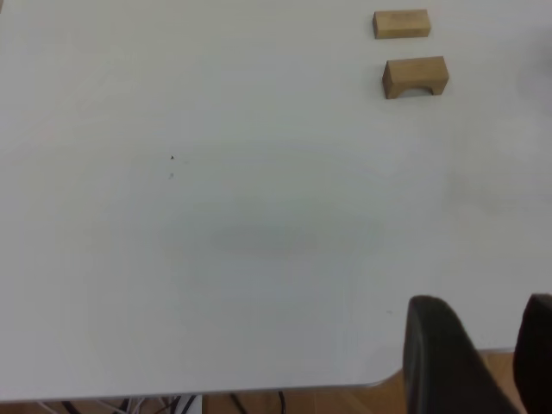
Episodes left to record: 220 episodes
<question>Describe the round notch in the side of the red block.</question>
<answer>The notched block is brown, not red.</answer>
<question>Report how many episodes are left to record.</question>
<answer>220 episodes</answer>
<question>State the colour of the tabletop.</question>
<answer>The tabletop is white.</answer>
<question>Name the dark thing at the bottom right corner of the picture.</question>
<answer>The gripper's fingers.</answer>
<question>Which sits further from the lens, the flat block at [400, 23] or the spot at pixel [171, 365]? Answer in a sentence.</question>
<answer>The flat block at [400, 23] is the farther one.</answer>
